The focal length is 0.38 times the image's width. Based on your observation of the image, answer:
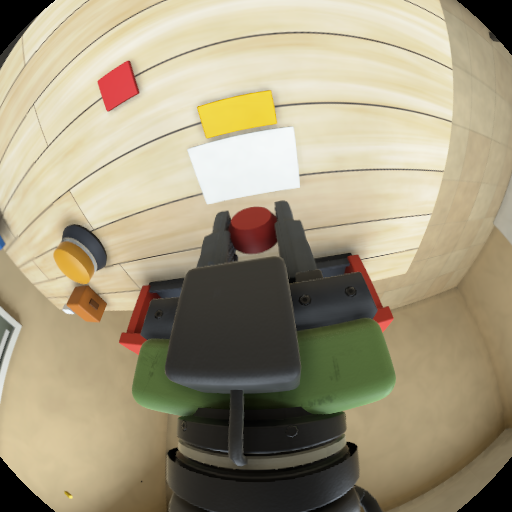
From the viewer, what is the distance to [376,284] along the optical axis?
1.739m

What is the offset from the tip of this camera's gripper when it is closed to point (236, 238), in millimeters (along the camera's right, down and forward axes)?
(-12, 17, -28)

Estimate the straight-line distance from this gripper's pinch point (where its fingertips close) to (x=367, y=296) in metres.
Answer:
0.111

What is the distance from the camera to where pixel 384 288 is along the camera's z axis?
180.5 centimetres

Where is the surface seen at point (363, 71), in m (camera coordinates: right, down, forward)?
(0.136, -0.233, 0.141)

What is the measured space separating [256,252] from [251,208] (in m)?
0.034

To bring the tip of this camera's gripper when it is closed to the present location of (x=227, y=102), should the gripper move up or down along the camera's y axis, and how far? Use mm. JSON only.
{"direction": "up", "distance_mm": 149}

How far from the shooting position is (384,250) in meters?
0.361

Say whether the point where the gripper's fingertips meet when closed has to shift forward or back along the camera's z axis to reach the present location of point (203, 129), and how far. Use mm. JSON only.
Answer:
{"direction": "forward", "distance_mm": 44}

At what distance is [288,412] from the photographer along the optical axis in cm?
4.1

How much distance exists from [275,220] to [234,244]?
1.29 inches

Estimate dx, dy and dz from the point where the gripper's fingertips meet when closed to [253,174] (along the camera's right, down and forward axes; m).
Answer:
(-0.002, -0.082, 0.095)

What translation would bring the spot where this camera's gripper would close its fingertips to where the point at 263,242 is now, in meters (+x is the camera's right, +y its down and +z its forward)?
(0.006, 0.020, -0.029)

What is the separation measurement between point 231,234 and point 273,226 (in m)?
0.029

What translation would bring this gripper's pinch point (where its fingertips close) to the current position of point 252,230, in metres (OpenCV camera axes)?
(-0.001, 0.013, -0.033)

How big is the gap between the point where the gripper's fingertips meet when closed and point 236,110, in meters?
0.146

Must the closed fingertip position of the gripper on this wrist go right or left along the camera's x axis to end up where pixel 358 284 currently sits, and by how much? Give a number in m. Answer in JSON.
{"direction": "right", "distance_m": 0.040}

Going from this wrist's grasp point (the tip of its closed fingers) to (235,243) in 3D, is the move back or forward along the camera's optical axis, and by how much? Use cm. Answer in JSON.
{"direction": "back", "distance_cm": 2.3}

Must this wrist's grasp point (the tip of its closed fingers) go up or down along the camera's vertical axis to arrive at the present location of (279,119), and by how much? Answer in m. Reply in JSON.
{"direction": "up", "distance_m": 0.139}

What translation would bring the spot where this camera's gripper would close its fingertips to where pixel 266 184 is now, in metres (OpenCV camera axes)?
(0.016, -0.071, 0.106)
